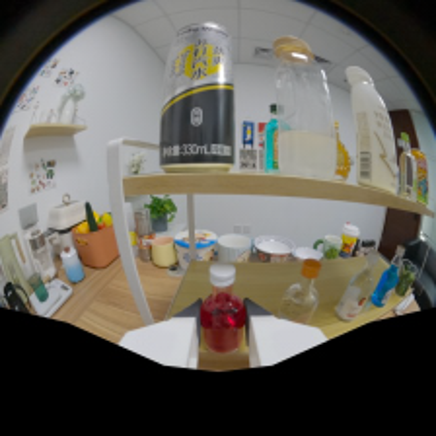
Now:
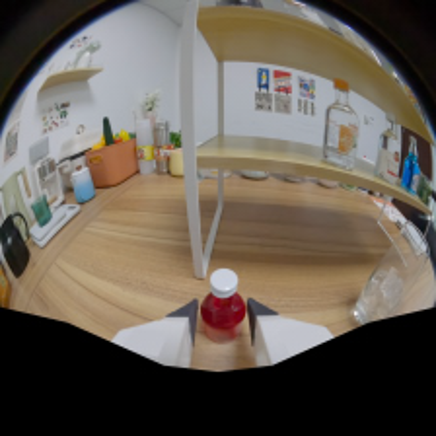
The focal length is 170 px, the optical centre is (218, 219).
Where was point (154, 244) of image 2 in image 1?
hidden
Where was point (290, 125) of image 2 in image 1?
hidden
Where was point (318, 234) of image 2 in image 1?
hidden
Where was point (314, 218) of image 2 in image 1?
hidden
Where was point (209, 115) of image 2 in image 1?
hidden
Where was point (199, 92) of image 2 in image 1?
hidden
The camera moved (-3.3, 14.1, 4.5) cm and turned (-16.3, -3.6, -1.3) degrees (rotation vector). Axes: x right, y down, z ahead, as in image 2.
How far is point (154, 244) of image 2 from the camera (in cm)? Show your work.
Same point in image 1: hidden, so can't triangulate
Estimated depth ≈ 27.7 cm
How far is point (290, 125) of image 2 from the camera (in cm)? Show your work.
Same point in image 1: hidden, so can't triangulate
Estimated depth ≈ 156.0 cm
